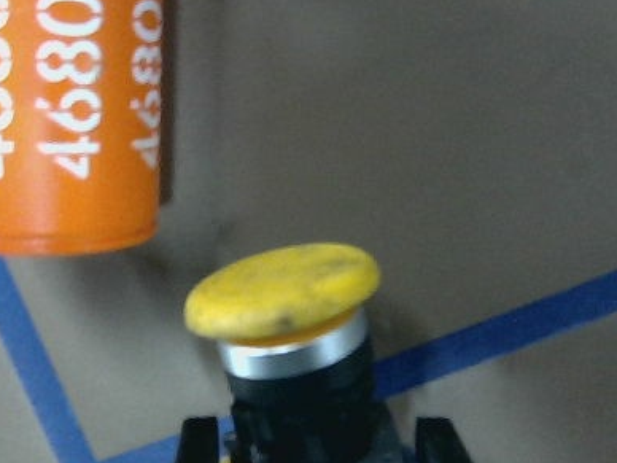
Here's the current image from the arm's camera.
what depth is the spot at pixel <282, 85> at
Round it. The distance between the camera and the spot at pixel <282, 85> comes out to 7 inches.
Need depth of the spot at pixel <274, 371> from the camera. Round it. The image puts the spot at pixel <274, 371> at a depth of 6 inches.
Of the spot at pixel <131, 94> and the spot at pixel <360, 10>, which one is farther from the camera? Of the spot at pixel <360, 10> and the spot at pixel <131, 94>, the more distant from the viewpoint is the spot at pixel <360, 10>.
Distance from camera: which is greater, the spot at pixel <301, 328> or the spot at pixel <363, 217>? Between the spot at pixel <301, 328> and the spot at pixel <363, 217>, the object deeper in the scene is the spot at pixel <363, 217>.
How far does the spot at pixel <282, 85> sit from the spot at pixel <274, 371>? Round it. The spot at pixel <274, 371> and the spot at pixel <282, 85> are 3 inches apart.
Measure the spot at pixel <301, 328> to the spot at pixel <363, 217>, straight line. Round it. From the spot at pixel <301, 328> to the spot at pixel <363, 217> it is 2 inches.
